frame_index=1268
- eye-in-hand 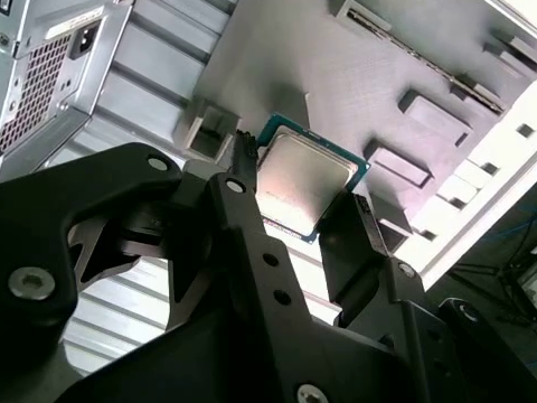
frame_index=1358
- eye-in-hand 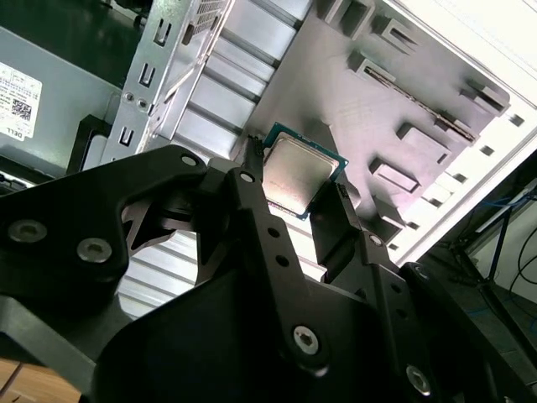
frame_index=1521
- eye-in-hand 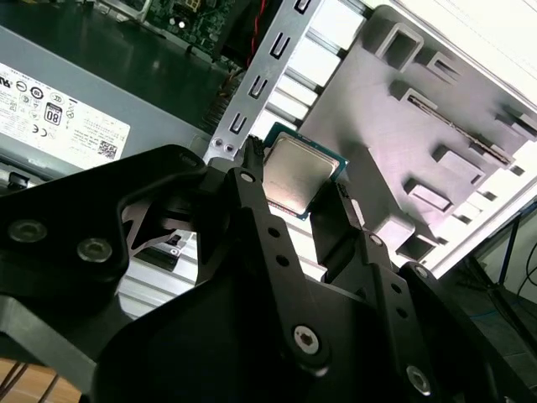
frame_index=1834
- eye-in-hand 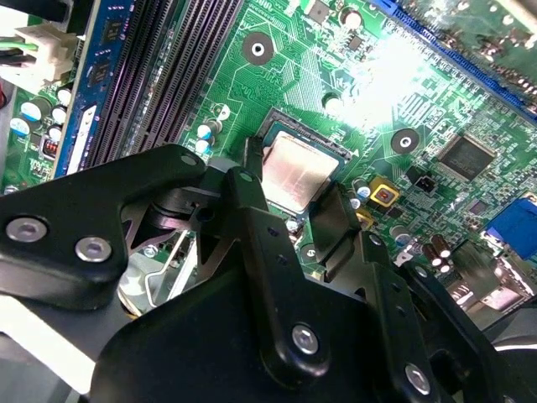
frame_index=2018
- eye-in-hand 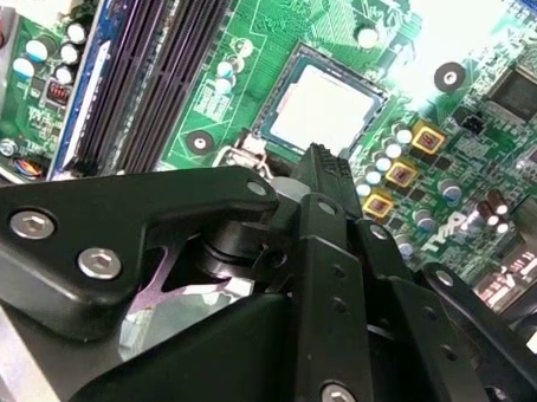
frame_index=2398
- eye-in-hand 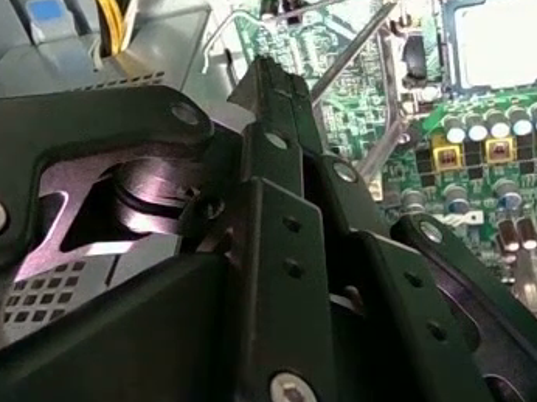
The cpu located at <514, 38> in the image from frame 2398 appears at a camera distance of 196 millimeters.
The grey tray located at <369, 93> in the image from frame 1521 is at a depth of 330 millimeters.
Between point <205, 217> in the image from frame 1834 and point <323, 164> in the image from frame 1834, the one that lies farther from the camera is point <323, 164> in the image from frame 1834.
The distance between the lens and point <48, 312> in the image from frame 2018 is 69 millimeters.
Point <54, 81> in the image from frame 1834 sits 123 millimeters from the camera.
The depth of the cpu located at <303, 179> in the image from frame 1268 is 148 millimeters.
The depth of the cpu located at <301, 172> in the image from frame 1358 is 152 millimeters.
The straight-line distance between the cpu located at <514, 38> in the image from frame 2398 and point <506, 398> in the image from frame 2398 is 130 millimeters.
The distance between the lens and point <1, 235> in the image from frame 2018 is 69 millimeters.
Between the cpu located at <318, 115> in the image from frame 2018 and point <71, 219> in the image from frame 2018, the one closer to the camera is point <71, 219> in the image from frame 2018.
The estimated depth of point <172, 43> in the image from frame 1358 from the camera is 156 millimeters.
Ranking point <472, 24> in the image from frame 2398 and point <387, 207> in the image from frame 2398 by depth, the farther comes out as point <387, 207> in the image from frame 2398.
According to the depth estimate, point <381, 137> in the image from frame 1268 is 359 millimeters from the camera.
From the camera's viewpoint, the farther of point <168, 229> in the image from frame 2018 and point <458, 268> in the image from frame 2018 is point <458, 268> in the image from frame 2018.
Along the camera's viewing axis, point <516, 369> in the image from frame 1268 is 99 millimeters out.
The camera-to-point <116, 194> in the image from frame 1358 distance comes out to 84 millimeters.
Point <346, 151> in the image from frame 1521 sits 363 millimeters from the camera.
